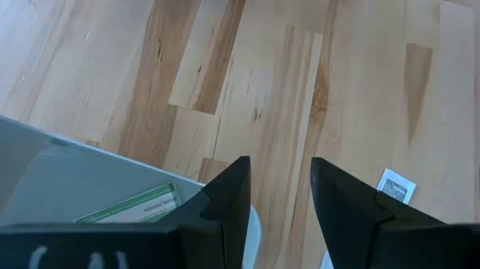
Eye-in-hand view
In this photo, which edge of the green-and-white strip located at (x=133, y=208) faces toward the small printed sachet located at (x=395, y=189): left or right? right
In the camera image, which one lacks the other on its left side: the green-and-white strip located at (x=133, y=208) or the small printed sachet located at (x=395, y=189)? the green-and-white strip
